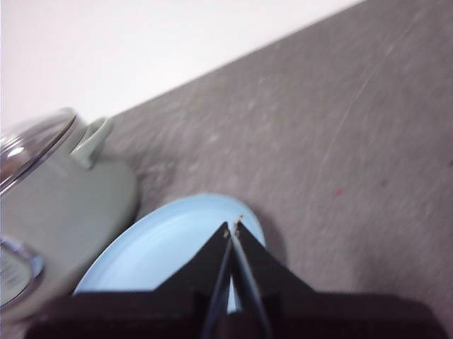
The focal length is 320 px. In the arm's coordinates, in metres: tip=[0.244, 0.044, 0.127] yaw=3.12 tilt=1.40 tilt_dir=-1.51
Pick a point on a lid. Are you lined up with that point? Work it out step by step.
Lid: pixel (30, 139)
Where the gripper would land if lowered straight down: below the picture
Error right in the picture ≈ -0.300 m
Error up in the picture ≈ 0.298 m
Picture right, in the arm's axes = (cos(yaw), sin(yaw)) = (cos(3.12), sin(3.12)) = (-1.000, 0.022)
Picture up, in the arm's axes = (-sin(yaw), cos(yaw)) = (-0.022, -1.000)
Move = error right × picture right + error up × picture up = -0.300 × (-1.000, 0.022) + 0.298 × (-0.022, -1.000) = (0.293, -0.305) m
Target = tip + move = (0.244, 0.044) + (0.293, -0.305) = (0.537, -0.261) m
Distance to move = √(0.293² + (-0.305)²) = 0.423 m
Lined up (within 0.02 m)? 0.423 ≥ 0.02, so no
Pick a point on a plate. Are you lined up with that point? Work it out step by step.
Plate: pixel (154, 247)
Where the gripper would land if lowered straight down: below the picture
Error right in the picture ≈ -0.141 m
Error up in the picture ≈ 0.143 m
Picture right, in the arm's axes = (cos(yaw), sin(yaw)) = (cos(3.12), sin(3.12)) = (-1.000, 0.022)
Picture up, in the arm's axes = (-sin(yaw), cos(yaw)) = (-0.022, -1.000)
Move = error right × picture right + error up × picture up = -0.141 × (-1.000, 0.022) + 0.143 × (-0.022, -1.000) = (0.138, -0.146) m
Target = tip + move = (0.244, 0.044) + (0.138, -0.146) = (0.382, -0.102) m
Distance to move = √(0.138² + (-0.146)²) = 0.201 m
Lined up (within 0.02 m)? 0.201 ≥ 0.02, so no
